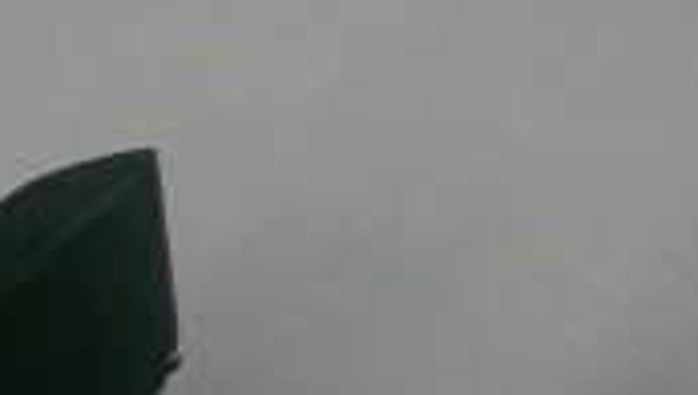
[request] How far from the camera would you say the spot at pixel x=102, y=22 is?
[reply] 23.9 centimeters
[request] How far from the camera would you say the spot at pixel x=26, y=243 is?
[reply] 7.6 centimeters
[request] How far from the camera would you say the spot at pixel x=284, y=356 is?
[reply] 18.2 centimeters
